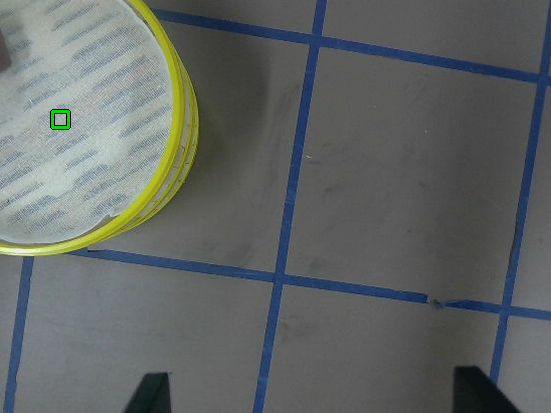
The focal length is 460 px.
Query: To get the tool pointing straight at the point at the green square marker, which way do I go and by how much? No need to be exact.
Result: left 179 millimetres / up 109 millimetres
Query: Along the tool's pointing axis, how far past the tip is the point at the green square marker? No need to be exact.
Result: approximately 213 millimetres
